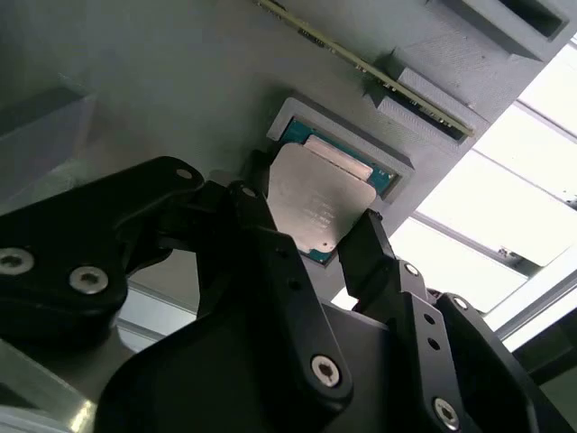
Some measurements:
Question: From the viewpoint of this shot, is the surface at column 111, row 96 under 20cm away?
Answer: yes

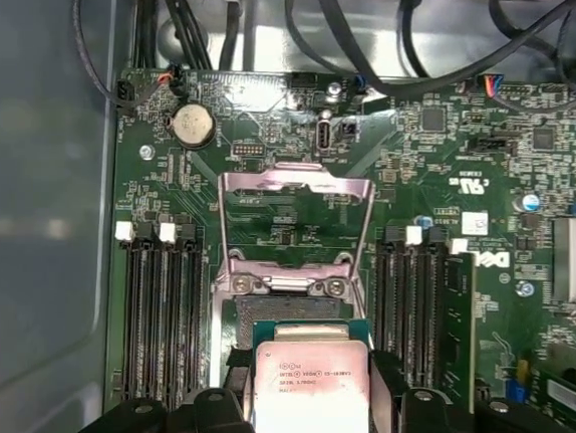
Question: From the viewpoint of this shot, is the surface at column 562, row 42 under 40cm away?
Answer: yes

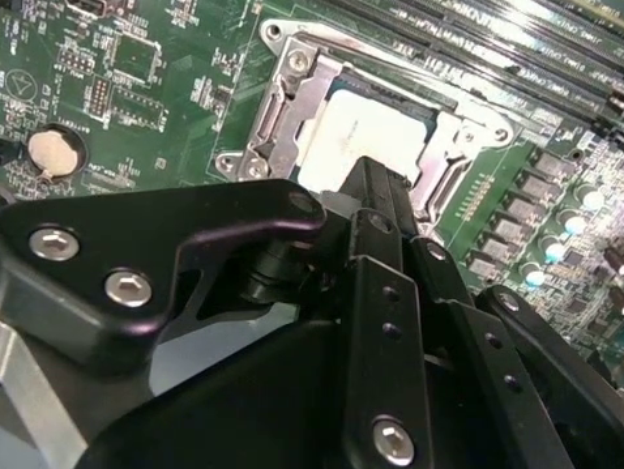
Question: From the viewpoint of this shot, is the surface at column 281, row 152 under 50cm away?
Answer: yes

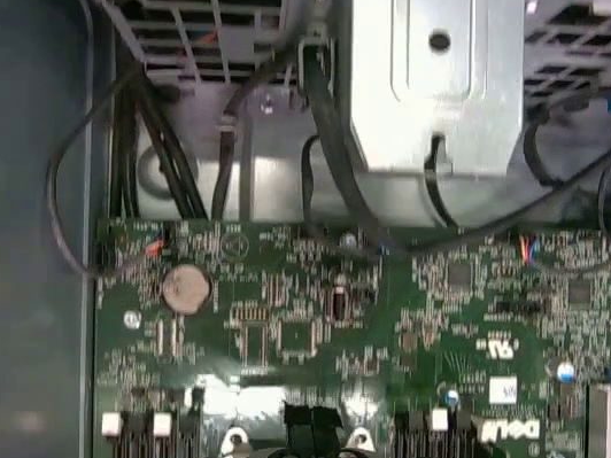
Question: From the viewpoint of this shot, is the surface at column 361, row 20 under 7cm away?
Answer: no

